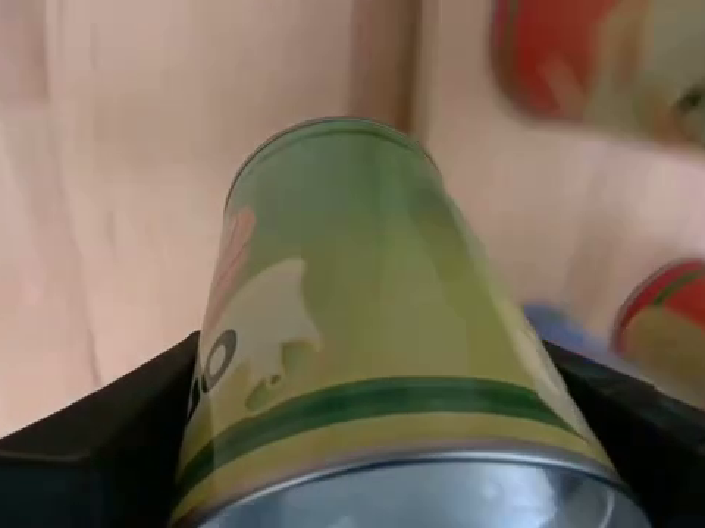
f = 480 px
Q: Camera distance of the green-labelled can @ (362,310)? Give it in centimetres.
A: The green-labelled can @ (362,310) appears at a camera distance of 7.2 cm.
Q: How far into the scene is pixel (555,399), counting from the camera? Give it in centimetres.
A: Pixel (555,399) appears at a camera distance of 6.8 cm.
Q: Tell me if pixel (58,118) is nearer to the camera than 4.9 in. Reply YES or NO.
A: NO
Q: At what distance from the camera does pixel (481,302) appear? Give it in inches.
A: From where the picture was taken, pixel (481,302) is about 3.1 in away.
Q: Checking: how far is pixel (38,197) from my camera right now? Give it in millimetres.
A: Looking through the camera, pixel (38,197) is about 178 mm away.
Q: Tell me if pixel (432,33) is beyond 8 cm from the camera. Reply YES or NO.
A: YES
